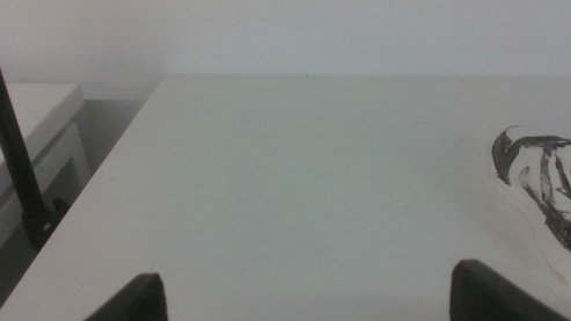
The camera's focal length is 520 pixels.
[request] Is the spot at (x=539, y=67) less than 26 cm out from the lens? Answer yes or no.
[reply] No.
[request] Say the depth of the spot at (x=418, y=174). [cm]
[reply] 43 cm.
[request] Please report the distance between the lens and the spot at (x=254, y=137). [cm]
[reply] 50 cm.
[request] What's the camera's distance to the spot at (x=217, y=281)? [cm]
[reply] 33 cm.
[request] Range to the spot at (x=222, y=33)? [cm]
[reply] 62 cm.
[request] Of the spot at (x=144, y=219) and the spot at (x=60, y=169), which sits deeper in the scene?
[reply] The spot at (x=60, y=169).
